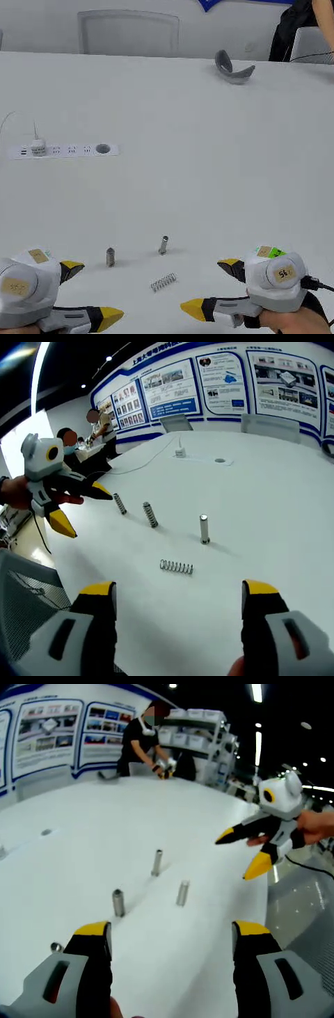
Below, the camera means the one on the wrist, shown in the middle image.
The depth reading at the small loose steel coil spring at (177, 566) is 8.4 inches.
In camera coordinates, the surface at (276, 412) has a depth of 46.0 inches.
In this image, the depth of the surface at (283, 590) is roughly 5.2 inches.
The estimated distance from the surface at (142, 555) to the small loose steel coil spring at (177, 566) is 2.7 inches.
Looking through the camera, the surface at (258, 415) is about 27.1 inches away.
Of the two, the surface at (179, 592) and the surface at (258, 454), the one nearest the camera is the surface at (179, 592).
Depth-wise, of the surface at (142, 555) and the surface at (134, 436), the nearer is the surface at (142, 555).
